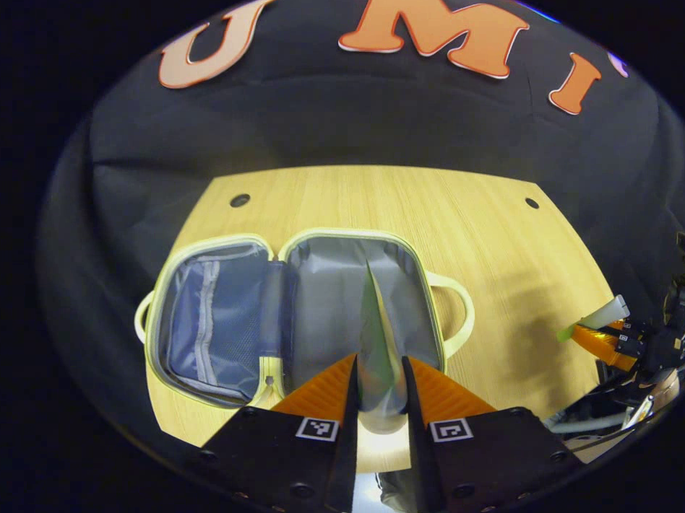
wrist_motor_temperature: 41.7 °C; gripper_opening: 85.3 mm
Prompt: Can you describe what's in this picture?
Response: My gripper is holding a shiny, pointed object above a wooden table with an open yellow-trimmed case on it, in front of a black cloth backdrop with orange letters, and another gripper is visible at the right.

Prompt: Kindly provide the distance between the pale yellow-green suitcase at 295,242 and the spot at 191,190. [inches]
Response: 21.5 inches.

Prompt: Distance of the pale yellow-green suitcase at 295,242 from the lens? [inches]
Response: 15.1 inches.

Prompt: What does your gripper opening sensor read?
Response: My gripper opening sensor reads 85.3 mm.

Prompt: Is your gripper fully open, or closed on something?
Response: Closed on an object

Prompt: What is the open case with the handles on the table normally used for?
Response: Carrying and storing things

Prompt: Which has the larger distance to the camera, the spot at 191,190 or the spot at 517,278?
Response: The spot at 191,190.

